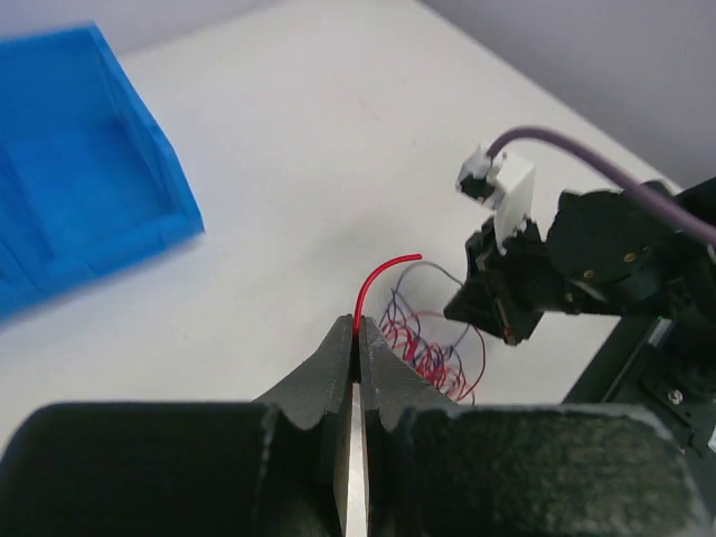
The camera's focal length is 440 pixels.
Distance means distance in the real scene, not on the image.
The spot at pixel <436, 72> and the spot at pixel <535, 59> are 19.8 centimetres apart.
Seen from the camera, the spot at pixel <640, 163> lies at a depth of 66.4 centimetres.
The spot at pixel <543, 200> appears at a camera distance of 59.0 centimetres.
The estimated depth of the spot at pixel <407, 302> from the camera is 48.0 centimetres.
